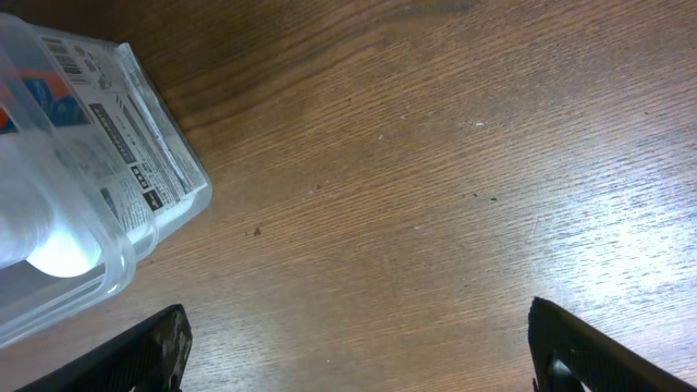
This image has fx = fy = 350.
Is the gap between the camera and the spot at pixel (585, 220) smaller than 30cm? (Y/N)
Y
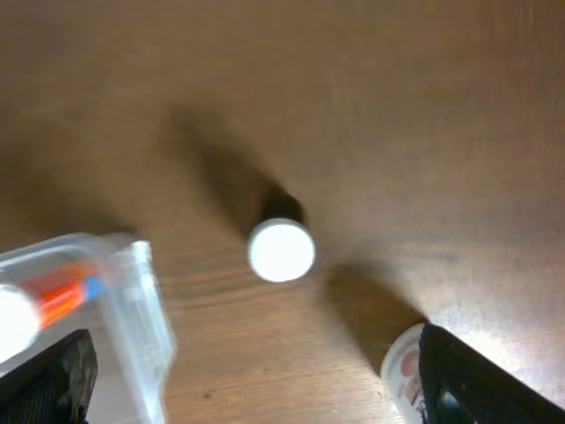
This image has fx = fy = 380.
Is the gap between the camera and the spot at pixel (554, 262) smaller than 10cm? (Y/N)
N
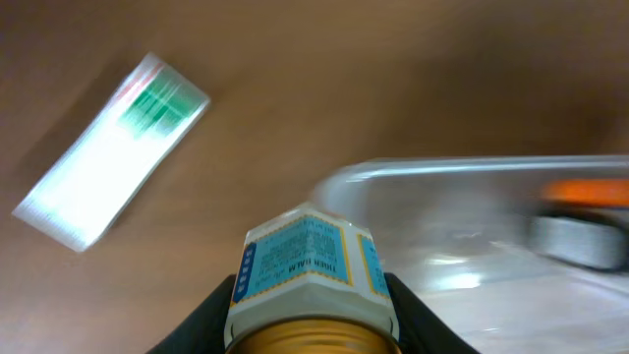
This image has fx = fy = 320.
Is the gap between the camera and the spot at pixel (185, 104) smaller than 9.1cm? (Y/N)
N
